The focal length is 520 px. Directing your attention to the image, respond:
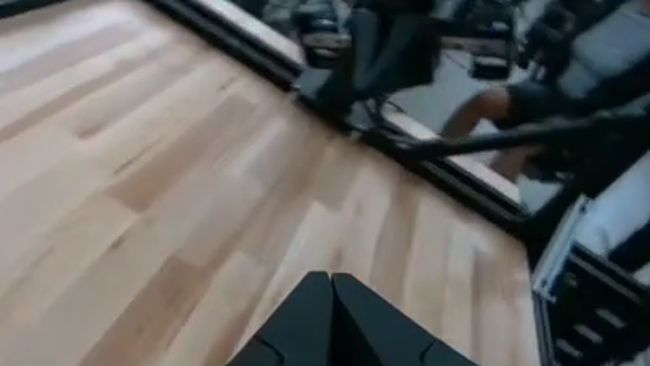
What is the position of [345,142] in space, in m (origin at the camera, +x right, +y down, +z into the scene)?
(0.029, -0.058, 0.760)

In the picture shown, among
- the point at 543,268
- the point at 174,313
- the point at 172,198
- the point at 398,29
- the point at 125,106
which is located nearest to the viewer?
the point at 174,313

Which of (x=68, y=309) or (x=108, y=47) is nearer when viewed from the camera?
(x=68, y=309)

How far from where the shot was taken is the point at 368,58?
0.46 m

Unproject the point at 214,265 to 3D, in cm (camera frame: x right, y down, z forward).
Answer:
(-10.1, 7.5, 46.2)

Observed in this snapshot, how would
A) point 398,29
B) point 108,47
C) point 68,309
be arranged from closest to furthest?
point 68,309
point 398,29
point 108,47

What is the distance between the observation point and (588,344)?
830 mm

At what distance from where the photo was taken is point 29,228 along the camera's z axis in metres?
0.39

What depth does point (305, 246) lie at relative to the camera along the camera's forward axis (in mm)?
543

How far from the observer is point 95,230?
42.5 centimetres

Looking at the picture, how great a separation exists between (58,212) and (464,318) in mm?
436

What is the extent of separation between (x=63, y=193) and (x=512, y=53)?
39.4 cm

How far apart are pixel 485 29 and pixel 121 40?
45.8 centimetres

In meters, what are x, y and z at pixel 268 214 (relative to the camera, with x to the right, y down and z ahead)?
(-0.061, 0.034, 0.555)

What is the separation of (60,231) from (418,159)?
52.6cm

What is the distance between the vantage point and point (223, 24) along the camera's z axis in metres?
0.82

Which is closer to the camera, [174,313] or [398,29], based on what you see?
[174,313]

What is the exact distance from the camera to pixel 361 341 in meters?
0.07

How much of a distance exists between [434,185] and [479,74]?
1.225 feet

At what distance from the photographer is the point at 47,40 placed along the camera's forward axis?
583mm

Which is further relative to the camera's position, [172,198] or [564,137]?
[564,137]

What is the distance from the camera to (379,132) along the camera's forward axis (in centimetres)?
78.4

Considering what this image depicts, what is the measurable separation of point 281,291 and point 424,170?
0.39 meters
